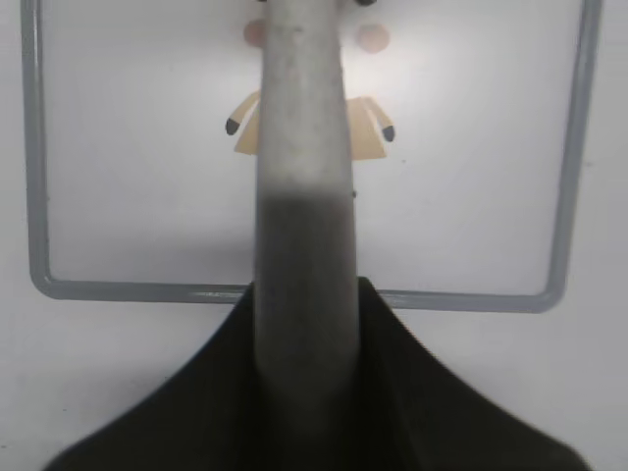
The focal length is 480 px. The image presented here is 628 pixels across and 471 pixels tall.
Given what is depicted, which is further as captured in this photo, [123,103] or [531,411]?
[531,411]

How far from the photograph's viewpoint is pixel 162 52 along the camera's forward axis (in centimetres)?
19.0

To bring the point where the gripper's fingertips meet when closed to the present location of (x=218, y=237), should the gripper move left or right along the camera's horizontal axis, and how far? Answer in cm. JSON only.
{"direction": "left", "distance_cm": 4.0}

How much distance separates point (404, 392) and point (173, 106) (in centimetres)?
15.7

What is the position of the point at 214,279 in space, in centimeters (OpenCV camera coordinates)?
(-4.3, 2.6, 20.4)

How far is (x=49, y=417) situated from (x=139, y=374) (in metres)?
0.046

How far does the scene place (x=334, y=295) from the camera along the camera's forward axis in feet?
0.266

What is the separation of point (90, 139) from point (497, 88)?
0.164 metres

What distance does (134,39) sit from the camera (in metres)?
0.189

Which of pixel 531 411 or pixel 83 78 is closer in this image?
pixel 83 78

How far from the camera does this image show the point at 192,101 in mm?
193

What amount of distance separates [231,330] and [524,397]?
17.7 cm

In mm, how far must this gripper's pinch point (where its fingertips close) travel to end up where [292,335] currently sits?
42

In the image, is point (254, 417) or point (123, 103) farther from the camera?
point (123, 103)

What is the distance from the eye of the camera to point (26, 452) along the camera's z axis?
8.72 inches

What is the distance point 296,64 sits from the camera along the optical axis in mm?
80

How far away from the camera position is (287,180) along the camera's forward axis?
79 mm

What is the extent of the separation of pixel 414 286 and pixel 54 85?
0.167 m

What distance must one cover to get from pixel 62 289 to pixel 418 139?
0.162 metres

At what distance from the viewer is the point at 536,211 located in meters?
0.199

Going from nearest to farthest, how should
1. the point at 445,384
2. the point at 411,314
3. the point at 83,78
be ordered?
the point at 445,384 → the point at 83,78 → the point at 411,314

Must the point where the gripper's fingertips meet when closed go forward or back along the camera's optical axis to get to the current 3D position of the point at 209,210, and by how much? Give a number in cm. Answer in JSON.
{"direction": "forward", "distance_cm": 7.9}

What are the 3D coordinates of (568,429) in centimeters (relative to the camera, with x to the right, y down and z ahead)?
(11.4, 9.6, 22.0)

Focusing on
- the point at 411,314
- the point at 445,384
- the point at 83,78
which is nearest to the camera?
the point at 445,384

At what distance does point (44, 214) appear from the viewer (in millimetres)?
202

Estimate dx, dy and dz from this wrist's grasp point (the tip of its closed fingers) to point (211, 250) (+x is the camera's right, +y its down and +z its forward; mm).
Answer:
(-43, -11, 81)

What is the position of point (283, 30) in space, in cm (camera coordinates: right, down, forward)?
(-0.6, -3.1, 8.1)
